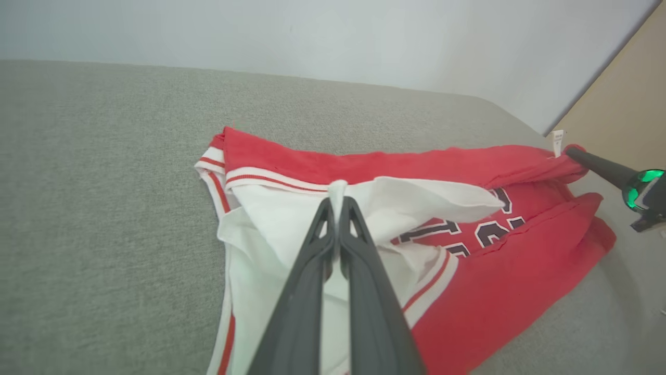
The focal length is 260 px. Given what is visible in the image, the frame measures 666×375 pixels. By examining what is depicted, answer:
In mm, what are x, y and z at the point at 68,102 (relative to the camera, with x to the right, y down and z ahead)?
(-228, -83, 201)

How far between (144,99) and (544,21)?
3.335ft

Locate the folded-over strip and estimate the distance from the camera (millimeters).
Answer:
(415, 161), 261 millimeters

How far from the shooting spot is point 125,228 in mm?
142

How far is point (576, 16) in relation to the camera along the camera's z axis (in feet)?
2.38

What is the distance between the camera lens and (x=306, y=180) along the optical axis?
0.609ft

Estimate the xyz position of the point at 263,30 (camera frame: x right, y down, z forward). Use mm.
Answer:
(-132, -313, 457)

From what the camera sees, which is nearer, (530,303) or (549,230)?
(530,303)

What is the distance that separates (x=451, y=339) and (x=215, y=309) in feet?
0.47

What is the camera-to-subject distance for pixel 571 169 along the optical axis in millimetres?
282

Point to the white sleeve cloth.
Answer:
[337,190]

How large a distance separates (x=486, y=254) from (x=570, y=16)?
999 millimetres

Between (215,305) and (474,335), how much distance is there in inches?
6.47

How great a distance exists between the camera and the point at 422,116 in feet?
1.27

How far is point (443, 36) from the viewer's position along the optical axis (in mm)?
611

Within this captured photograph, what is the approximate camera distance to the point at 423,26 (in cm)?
57.3

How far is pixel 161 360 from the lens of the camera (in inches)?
4.39

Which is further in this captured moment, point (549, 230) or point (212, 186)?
point (549, 230)

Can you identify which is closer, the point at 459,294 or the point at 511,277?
the point at 459,294
